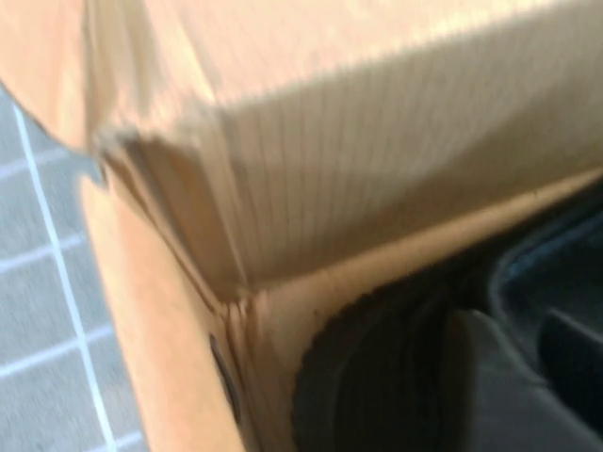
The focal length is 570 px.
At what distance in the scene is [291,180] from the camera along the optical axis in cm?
13.6

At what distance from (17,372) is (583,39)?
0.21 metres

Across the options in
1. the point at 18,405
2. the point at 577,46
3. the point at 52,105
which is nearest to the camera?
the point at 52,105

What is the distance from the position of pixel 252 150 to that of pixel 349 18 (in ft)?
0.10

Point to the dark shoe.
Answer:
(377, 395)

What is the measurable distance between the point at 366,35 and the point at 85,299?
16.0 centimetres

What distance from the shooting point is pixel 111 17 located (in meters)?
0.12

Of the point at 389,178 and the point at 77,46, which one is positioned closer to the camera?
the point at 77,46

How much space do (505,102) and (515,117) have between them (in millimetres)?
12

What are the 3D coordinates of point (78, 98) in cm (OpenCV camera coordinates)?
(-4.2, -2.7, 11.0)

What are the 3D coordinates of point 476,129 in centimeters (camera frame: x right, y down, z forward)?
(4.6, -2.8, 14.8)

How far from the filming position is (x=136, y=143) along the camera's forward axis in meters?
0.10

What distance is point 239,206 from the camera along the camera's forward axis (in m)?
0.14

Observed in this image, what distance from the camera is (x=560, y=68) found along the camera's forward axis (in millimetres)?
134

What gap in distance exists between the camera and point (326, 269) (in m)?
0.22

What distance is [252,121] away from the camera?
11.0cm

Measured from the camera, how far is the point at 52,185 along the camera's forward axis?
241mm

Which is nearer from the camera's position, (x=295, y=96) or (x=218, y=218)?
(x=295, y=96)
